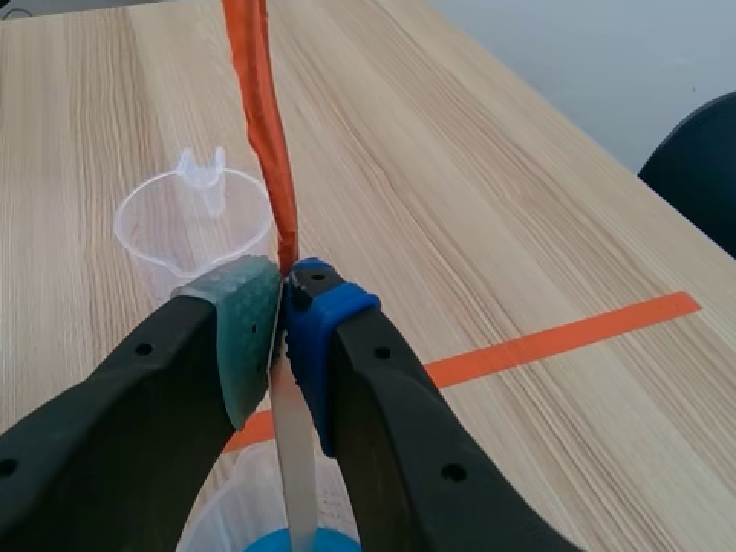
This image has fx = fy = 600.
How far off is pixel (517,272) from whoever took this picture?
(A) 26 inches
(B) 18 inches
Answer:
B
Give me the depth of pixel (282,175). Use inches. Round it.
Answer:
5 inches
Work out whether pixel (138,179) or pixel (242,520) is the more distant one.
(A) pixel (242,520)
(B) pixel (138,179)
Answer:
B
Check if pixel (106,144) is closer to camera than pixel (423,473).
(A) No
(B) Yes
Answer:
A
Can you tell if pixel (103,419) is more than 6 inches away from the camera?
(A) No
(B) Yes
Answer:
A
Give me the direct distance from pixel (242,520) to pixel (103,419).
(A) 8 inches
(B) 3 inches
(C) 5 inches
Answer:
A
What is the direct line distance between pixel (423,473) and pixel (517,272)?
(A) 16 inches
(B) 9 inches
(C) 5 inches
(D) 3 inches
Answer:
A
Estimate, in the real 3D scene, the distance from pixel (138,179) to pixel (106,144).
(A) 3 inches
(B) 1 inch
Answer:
A
